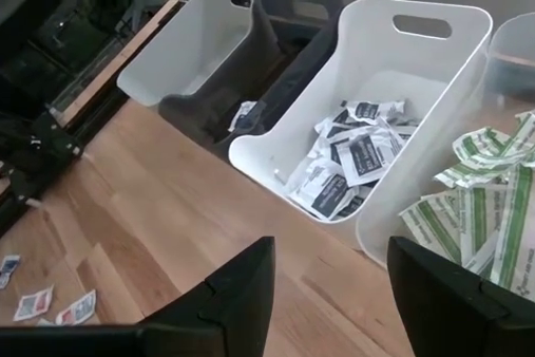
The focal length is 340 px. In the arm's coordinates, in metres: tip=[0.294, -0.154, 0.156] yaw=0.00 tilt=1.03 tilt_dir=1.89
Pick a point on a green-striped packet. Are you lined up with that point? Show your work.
Green-striped packet: at (430, 218)
Where the gripper would land if lowered straight down: (430, 337)
Error right in the picture ≈ 0.020 m
Error up in the picture ≈ 0.066 m
Picture right, in the arm's axes = (cos(yaw), sin(yaw)) = (cos(0.00), sin(0.00)) = (1.000, 0.000)
Picture up, in the arm's axes = (-sin(yaw), cos(yaw)) = (0.000, 1.000)
Move = error right × picture right + error up × picture up = 0.020 × (1.000, 0.000) + 0.066 × (0.000, 1.000) = (0.020, 0.066) m
Target = tip + move = (0.294, -0.154) + (0.020, 0.066) = (0.314, -0.088) m
Length of the move = √(0.020² + 0.066²) = 0.069 m
Lined up (within 0.02 m)? 0.069 ≥ 0.02, so no
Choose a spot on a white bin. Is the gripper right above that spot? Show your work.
White bin: at (389, 63)
Where the gripper would land if lowered straight down: (430, 337)
Error right in the picture ≈ 0.014 m (as if seen from straight overhead; perspective puts the point's pixel left of the landing spot)
Error up in the picture ≈ 0.253 m
Picture right, in the arm's axes = (cos(yaw), sin(yaw)) = (cos(0.00), sin(0.00)) = (1.000, 0.000)
Picture up, in the arm's axes = (-sin(yaw), cos(yaw)) = (0.000, 1.000)
Move = error right × picture right + error up × picture up = 0.014 × (1.000, 0.000) + 0.253 × (0.000, 1.000) = (0.014, 0.253) m
Target = tip + move = (0.294, -0.154) + (0.014, 0.253) = (0.308, 0.099) m
Length of the move = √(0.014² + 0.253²) = 0.253 m
Lined up (within 0.02 m)? 0.253 ≥ 0.02, so no
